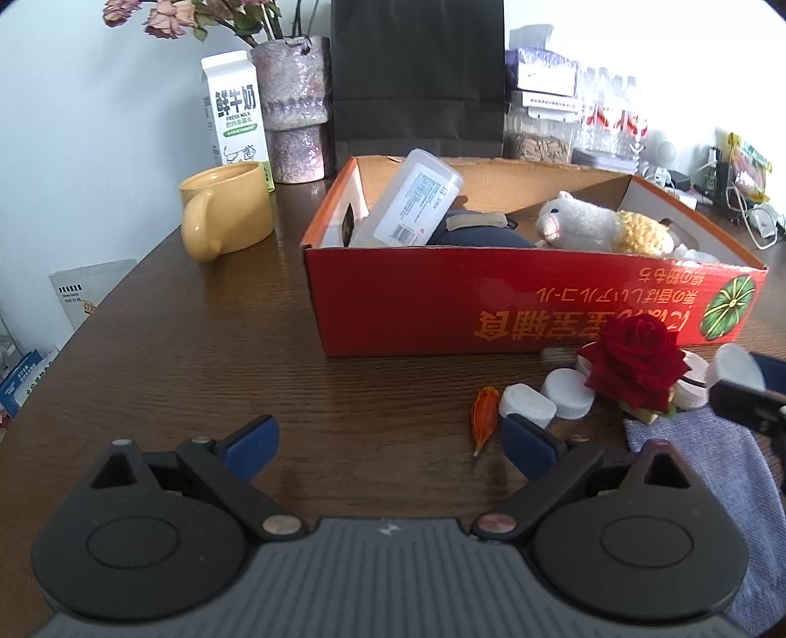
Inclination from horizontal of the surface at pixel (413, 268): 87°
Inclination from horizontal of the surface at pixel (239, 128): 89°
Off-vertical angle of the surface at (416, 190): 25°
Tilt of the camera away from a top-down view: 53°
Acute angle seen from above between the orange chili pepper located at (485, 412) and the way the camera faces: 15°
